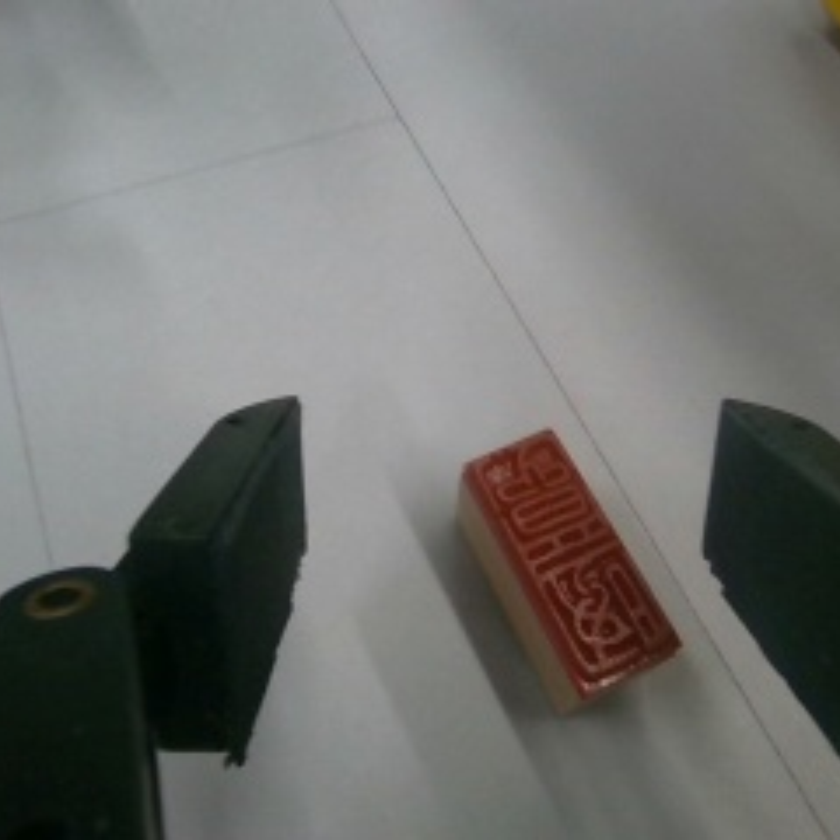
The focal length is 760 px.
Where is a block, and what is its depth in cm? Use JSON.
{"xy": [593, 628], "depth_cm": 9.9}
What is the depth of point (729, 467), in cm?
9.0
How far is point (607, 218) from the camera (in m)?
0.16
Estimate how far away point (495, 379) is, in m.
0.14
